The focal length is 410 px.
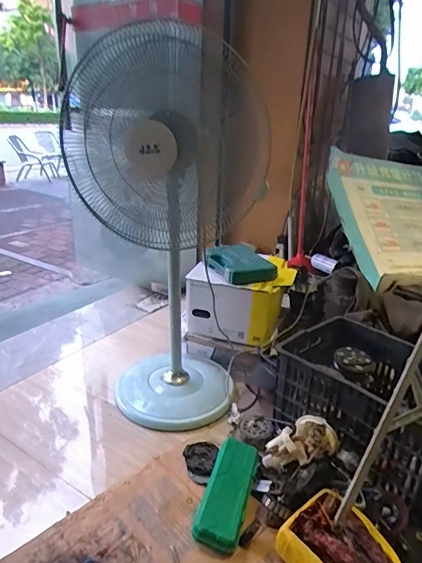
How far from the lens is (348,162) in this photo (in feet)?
5.922

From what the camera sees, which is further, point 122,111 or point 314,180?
point 314,180

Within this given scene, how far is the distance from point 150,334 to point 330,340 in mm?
796

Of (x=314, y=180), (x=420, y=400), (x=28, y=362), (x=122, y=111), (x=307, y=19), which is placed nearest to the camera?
(x=420, y=400)

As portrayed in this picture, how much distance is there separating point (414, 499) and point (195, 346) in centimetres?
83.4

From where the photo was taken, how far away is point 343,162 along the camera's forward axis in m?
1.790

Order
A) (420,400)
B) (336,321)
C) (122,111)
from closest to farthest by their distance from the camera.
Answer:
(420,400)
(122,111)
(336,321)

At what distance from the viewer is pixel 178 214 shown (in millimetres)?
1147

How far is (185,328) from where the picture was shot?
1.513 m

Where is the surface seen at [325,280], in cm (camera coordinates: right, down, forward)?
(43.0, -0.3, 154.4)

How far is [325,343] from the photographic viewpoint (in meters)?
1.323

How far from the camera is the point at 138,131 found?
863mm

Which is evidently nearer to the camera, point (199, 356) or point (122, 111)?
point (122, 111)

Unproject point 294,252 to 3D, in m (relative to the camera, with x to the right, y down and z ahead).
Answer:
(0.376, -0.129, 1.843)

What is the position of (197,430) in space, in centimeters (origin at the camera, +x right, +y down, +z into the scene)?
(-3.9, 43.7, 120.8)

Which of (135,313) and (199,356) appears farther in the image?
(135,313)

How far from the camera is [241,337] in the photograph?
4.742 ft

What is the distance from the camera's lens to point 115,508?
0.968 m

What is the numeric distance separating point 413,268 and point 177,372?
1019 millimetres

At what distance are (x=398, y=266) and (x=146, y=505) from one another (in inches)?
49.18

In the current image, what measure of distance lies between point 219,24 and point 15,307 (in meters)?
1.661

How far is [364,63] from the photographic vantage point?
205.2cm

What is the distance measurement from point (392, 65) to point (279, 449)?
194.7 centimetres
